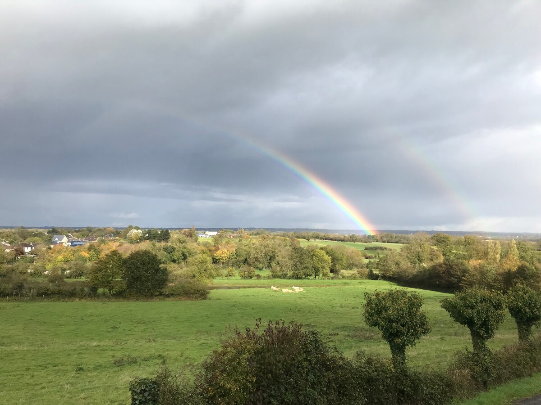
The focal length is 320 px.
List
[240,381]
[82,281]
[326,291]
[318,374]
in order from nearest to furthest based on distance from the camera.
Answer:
1. [240,381]
2. [318,374]
3. [82,281]
4. [326,291]

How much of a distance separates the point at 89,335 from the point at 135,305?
80.3 feet

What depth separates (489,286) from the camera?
208 ft

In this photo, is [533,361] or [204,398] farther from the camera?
[533,361]

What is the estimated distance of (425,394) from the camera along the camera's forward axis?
421 inches

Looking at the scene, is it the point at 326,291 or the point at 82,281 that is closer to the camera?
the point at 82,281

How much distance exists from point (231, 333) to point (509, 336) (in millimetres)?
24101

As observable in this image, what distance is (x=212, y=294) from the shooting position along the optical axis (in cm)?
7100

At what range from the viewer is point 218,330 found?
3647cm

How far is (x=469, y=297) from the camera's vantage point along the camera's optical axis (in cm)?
1567

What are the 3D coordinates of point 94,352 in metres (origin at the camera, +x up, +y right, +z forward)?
(-11.94, -14.02, 25.67)

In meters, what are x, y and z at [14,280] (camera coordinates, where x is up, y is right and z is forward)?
(-14.34, -46.97, 59.06)

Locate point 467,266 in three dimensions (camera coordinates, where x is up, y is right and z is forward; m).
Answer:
(-15.37, 47.51, 77.62)

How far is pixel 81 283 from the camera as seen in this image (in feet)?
205

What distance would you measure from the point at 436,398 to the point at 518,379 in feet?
21.5

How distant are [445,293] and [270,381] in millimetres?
81838

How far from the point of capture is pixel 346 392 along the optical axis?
29.6ft

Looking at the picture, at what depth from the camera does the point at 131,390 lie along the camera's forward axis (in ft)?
26.4

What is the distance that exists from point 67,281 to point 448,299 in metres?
70.6

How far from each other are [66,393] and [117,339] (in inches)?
624

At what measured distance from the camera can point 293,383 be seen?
801cm

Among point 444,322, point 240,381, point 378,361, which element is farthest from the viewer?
point 444,322
